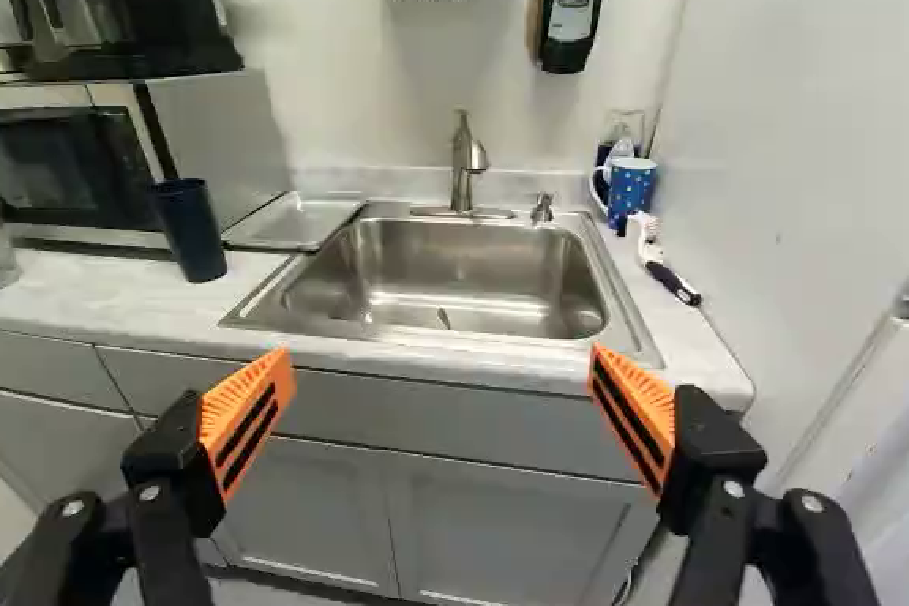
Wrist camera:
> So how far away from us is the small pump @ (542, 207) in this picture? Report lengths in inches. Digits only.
34.3
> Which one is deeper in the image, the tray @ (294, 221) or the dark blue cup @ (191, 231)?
tray
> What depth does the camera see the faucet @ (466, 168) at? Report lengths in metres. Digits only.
0.810
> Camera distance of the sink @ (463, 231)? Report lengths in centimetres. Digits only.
89.1
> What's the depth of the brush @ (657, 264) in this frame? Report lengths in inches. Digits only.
25.4
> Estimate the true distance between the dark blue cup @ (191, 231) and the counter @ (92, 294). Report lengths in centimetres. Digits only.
21.5
